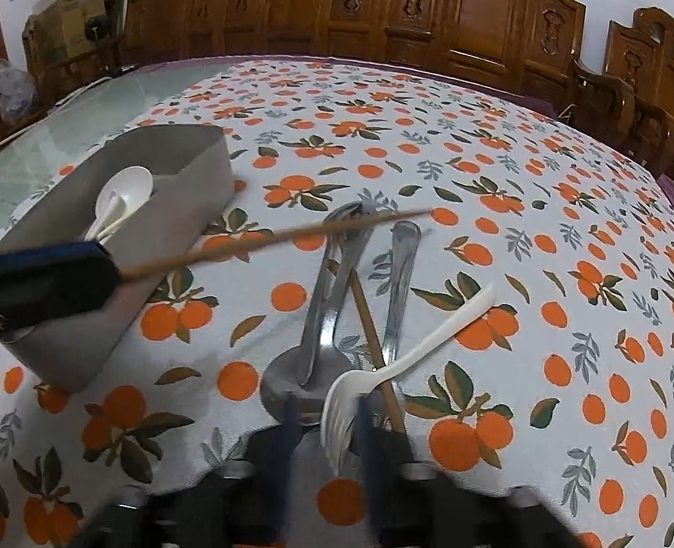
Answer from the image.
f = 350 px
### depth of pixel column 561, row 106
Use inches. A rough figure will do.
Around 36 in

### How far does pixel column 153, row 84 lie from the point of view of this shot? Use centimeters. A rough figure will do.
Around 59 cm

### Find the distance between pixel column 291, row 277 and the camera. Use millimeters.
Around 206 mm

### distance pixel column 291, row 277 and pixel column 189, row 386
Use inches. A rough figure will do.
Around 3 in

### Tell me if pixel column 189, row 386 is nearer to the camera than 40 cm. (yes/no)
Yes

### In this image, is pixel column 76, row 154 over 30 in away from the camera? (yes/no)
No

